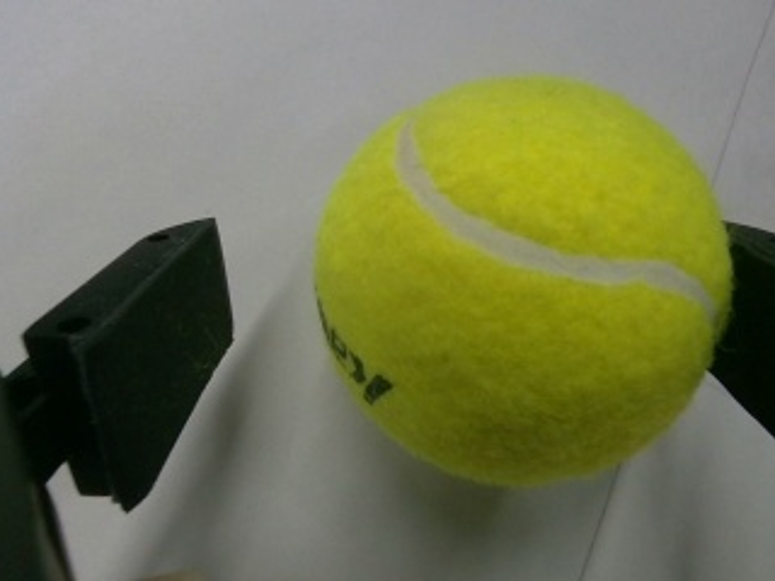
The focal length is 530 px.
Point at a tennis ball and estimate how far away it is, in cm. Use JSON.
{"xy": [521, 269], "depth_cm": 6.0}
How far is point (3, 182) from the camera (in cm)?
12.1
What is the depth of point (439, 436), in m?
0.071
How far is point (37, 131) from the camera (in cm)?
12.8
